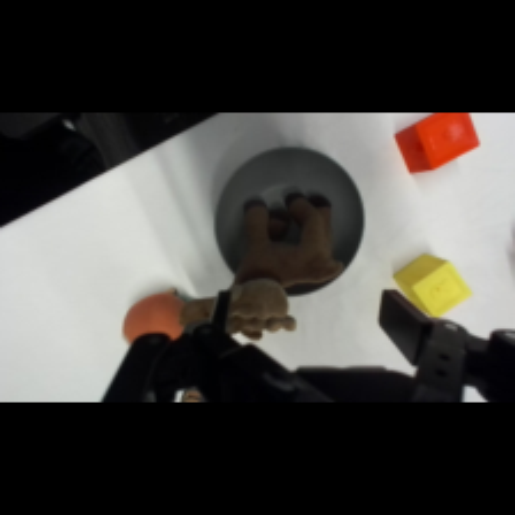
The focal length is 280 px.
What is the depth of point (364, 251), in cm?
39.3
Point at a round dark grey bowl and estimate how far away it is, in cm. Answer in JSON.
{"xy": [277, 173], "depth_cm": 34.6}
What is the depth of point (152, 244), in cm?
39.6
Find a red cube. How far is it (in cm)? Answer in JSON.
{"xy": [435, 141], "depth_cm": 31.4}
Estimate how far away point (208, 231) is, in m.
0.391
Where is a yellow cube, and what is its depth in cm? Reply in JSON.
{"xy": [433, 286], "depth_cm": 35.0}
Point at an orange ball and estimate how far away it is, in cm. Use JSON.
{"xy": [157, 313], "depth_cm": 35.9}
